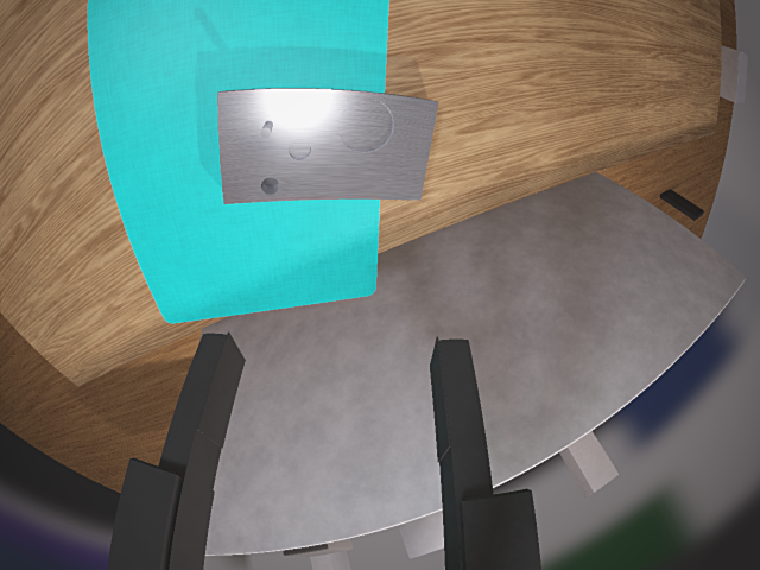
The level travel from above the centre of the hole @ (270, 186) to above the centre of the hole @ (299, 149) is 0.05 m.
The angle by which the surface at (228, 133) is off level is 0 deg.
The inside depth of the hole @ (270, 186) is 0.02 m.
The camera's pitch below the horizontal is 49 deg.
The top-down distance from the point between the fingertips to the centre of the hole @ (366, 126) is 0.08 m.
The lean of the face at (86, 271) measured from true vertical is 90 deg.
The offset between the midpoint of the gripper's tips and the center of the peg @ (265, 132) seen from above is 0.06 m.
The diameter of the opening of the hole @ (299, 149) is 0.02 m.
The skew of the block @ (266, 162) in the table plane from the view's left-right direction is 7 deg.
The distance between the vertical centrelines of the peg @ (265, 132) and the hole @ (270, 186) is 0.06 m.
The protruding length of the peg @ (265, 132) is 0.05 m.
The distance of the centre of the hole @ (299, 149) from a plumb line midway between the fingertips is 0.03 m.
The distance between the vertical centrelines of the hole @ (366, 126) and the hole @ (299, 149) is 0.07 m.
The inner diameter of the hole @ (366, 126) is 0.05 m.
